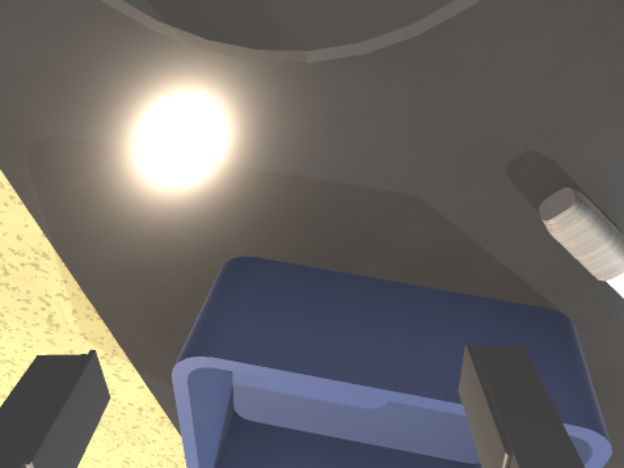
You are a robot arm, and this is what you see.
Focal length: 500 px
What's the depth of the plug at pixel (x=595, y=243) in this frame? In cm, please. 16.0 cm
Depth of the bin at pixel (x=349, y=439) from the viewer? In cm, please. 27.7 cm
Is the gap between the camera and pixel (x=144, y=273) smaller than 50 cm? yes
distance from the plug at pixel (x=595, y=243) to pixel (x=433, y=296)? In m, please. 0.062 m
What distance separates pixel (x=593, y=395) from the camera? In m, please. 0.172 m
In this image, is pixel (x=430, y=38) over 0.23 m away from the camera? no
